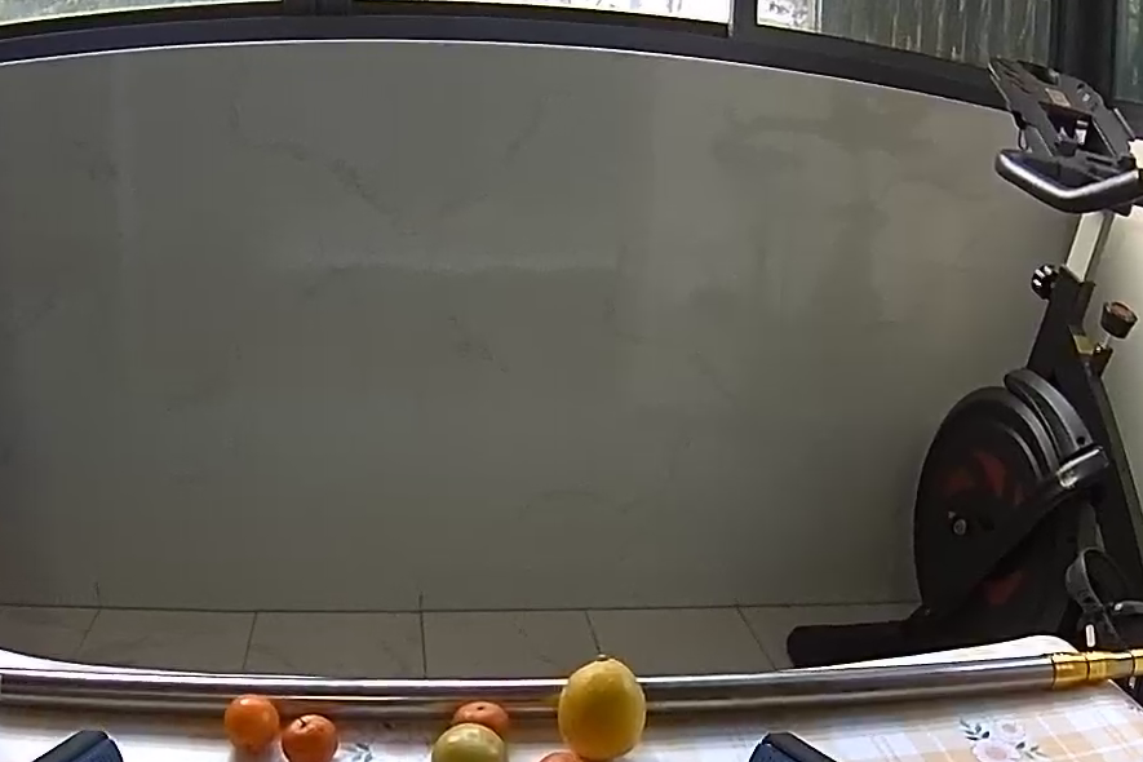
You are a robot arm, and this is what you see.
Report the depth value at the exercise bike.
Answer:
As far as I can tell, the exercise bike is 48.5 in from the camera.
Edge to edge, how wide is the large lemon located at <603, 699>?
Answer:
The large lemon located at <603, 699> measures 2.3 in across.
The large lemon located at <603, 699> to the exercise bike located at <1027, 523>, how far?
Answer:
Taking depth into account, the large lemon located at <603, 699> and the exercise bike located at <1027, 523> are 39.8 in apart.
